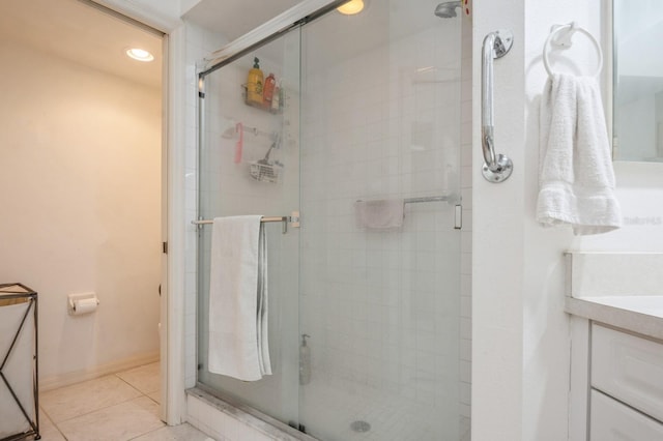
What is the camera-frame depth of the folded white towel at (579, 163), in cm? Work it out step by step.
Edge pixels: (579, 76), (579, 234)
Actual size across the line of sight ≈ 32.6 cm
Size in pixels = 234 − 76 = 158 px
Focal length ≈ 340 px
Depth = focal length × actual size ÷ size in pixels = 340 × 32.6 ÷ 158 = 70.2 cm
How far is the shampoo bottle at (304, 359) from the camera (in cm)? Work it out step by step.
Edge pixels: (304, 333), (304, 384)
Actual size across the line of sight ≈ 22.8 cm
Size in pixels = 384 − 333 = 51 px
Depth = focal length × actual size ÷ size in pixels = 340 × 22.8 ÷ 51 = 152.0 cm
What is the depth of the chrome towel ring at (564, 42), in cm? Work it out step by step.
Edge pixels: (542, 50), (602, 50)
Actual size across the line of sight ≈ 13.2 cm
Size in pixels = 602 − 542 = 60 px
Depth = focal length × actual size ÷ size in pixels = 340 × 13.2 ÷ 60 = 74.8 cm
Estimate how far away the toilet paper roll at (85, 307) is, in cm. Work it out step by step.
Edge pixels: (73, 307), (98, 304)
Actual size across the line of sight ≈ 16.7 cm
Size in pixels = √((98 − 73)² + (307 − 304)²) = 25 px
Depth = focal length × actual size ÷ size in pixels = 340 × 16.7 ÷ 25 = 227.1 cm
